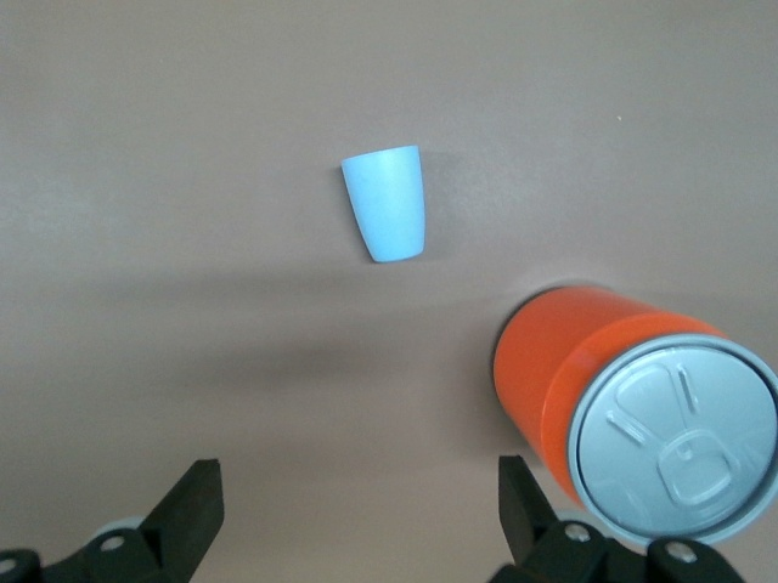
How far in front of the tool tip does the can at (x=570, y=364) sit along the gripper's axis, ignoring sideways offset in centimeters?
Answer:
19.4 cm.
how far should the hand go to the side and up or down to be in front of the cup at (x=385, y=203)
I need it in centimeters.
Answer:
0.8 cm to the right, 11.1 cm up.
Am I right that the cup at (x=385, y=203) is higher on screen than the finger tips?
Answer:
Yes.
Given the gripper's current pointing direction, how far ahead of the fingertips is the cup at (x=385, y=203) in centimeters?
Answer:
29.0 cm.
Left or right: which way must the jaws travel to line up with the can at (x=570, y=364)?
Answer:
Right.
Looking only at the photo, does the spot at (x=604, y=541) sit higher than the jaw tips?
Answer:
No.
